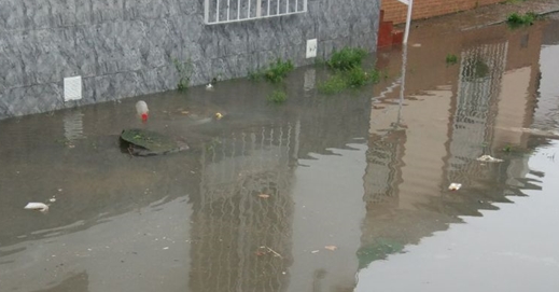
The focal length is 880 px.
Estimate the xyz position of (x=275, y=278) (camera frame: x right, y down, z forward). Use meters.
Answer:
(-0.03, 0.73, 4.85)

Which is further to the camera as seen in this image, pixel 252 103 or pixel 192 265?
pixel 252 103

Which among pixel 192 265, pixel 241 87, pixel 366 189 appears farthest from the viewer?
pixel 241 87

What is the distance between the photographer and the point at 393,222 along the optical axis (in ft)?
19.1

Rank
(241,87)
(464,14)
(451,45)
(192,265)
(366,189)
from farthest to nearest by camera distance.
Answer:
(464,14) → (451,45) → (241,87) → (366,189) → (192,265)

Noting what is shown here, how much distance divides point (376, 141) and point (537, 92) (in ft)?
10.9

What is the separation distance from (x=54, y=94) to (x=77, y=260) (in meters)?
3.47

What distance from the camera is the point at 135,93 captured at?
8.82 m

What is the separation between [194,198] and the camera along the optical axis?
603 cm

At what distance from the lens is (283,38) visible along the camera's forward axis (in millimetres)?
10646

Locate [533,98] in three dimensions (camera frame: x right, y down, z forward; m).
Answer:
(2.74, -0.51, 9.93)

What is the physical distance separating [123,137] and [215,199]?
153cm

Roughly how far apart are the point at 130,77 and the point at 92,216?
341 centimetres

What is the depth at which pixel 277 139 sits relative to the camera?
7.69 metres

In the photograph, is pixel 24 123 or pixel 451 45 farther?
pixel 451 45

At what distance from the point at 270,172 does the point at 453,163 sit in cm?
154

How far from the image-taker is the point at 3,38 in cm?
744

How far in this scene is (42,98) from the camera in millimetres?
7899

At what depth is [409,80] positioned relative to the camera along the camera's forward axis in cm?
1053

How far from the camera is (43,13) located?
7.72 metres

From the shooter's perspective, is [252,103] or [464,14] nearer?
[252,103]

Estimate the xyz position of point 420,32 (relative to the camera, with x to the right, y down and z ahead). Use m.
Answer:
(2.19, -1.77, 14.15)

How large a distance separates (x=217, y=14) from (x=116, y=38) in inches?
53.6
